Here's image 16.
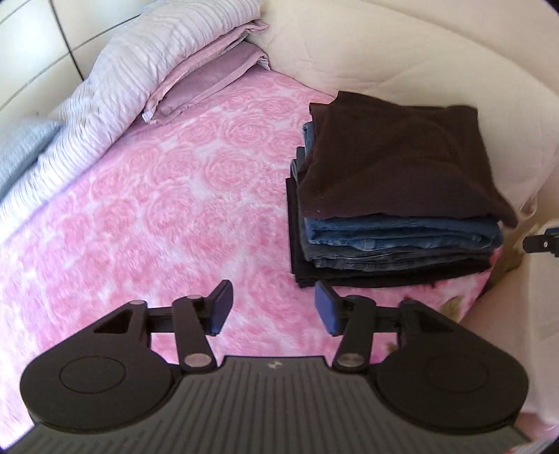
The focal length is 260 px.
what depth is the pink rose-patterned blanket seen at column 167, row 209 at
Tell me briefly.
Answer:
47.9 centimeters.
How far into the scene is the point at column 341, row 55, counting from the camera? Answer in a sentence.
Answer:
The camera is 53.3 centimeters from the point at column 341, row 55.
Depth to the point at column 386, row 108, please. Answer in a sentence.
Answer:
The depth is 35.4 centimeters.
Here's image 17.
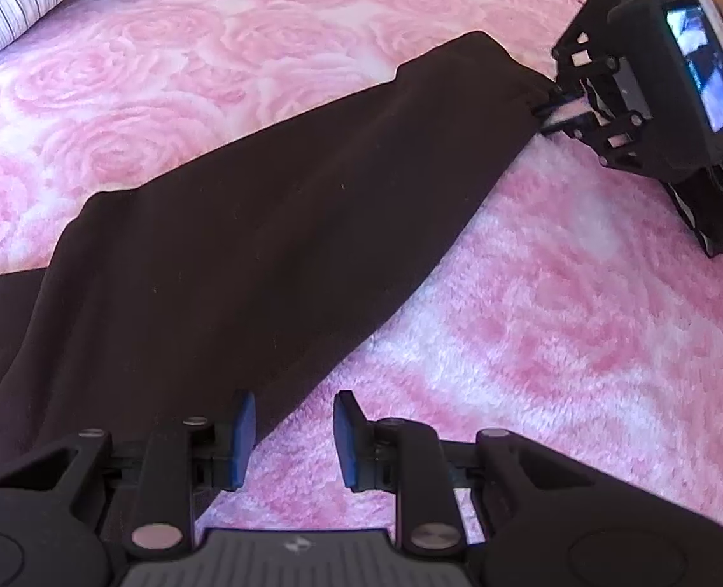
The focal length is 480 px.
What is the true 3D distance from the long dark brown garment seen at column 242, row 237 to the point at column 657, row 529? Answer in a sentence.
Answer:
It comes to 22.6 centimeters.
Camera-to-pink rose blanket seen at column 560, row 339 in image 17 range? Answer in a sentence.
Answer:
That's 24.3 centimeters.
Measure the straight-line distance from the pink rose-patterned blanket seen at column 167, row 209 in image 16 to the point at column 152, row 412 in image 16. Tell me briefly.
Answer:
Around 48.4 centimeters, point to point.
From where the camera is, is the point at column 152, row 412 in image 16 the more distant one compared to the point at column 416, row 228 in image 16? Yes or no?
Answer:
no
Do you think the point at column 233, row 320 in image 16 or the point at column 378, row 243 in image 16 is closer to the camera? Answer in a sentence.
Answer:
The point at column 378, row 243 in image 16 is nearer the lens.
